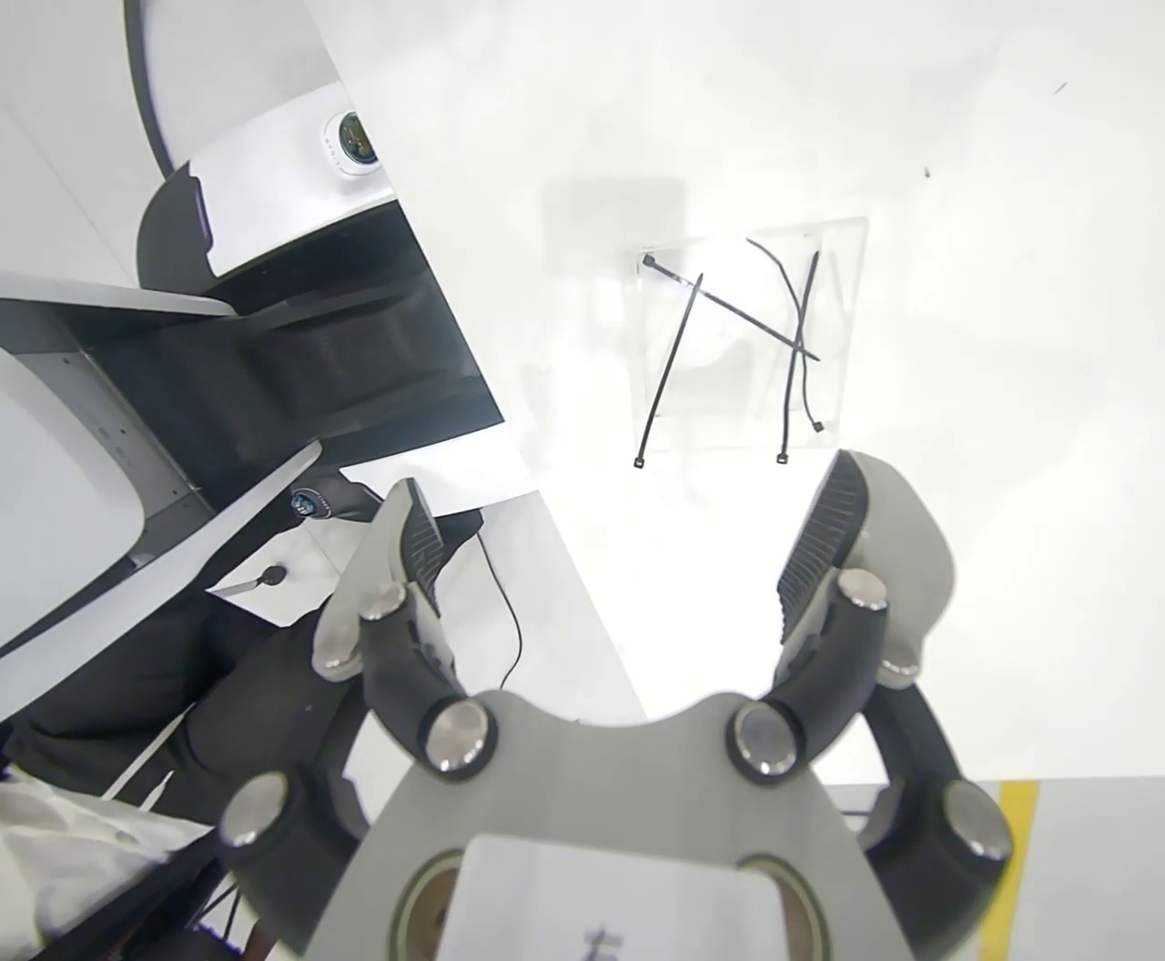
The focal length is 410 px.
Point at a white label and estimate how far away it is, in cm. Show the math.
Position in the image: (523, 899)
Endpoints: (453, 897), (779, 897)
Span in pixels = 779 − 453 = 326 px
Physical span ≈ 3.5 cm
Distance from the camera = focal length × physical span ÷ span in pixels = 410 × 3.5 ÷ 326 = 4.4 cm
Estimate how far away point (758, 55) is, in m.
0.16
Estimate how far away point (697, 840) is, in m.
0.05
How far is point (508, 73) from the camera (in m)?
0.17
